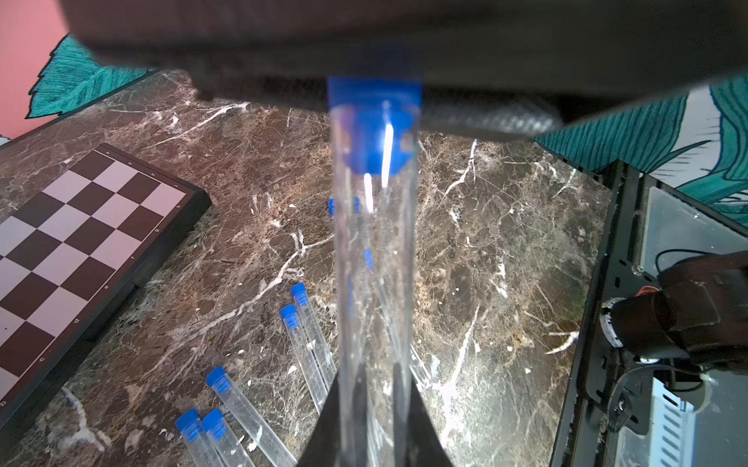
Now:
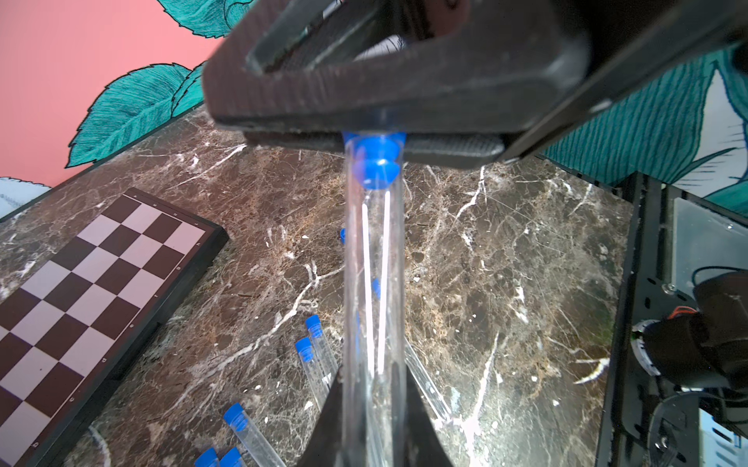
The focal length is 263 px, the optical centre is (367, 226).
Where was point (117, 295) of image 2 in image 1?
[89, 256]
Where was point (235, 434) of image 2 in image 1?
[217, 396]
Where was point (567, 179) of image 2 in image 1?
[553, 163]
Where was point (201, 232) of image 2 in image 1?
[181, 195]
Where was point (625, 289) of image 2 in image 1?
[598, 269]
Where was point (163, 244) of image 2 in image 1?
[139, 205]
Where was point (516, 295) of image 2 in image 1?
[497, 272]
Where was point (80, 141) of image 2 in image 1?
[42, 89]
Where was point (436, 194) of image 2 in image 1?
[426, 170]
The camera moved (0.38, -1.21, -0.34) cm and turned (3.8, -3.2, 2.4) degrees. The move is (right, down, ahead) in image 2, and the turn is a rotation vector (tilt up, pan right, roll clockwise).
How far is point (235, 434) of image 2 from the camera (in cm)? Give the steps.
Match in image 1: (217, 396)
Lens distortion: small, but non-square pixels can throw off triangulation
Depth ≈ 24.7 cm
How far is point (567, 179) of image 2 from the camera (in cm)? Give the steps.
Match in image 1: (553, 163)
Lens distortion: small
Without the rotation = (553, 163) rotated by (-3.8, 3.2, -2.4) degrees = (570, 171)
Parallax in y = 171 - 179 = -8 px, too small to triangulate
Depth ≈ 44.4 cm
